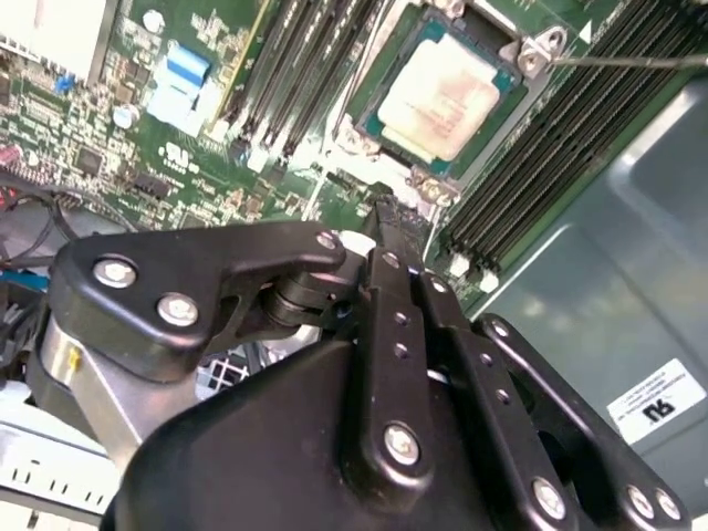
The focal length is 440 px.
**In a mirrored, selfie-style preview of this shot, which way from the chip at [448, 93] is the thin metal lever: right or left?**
left

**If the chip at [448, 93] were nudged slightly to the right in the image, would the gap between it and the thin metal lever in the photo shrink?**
yes

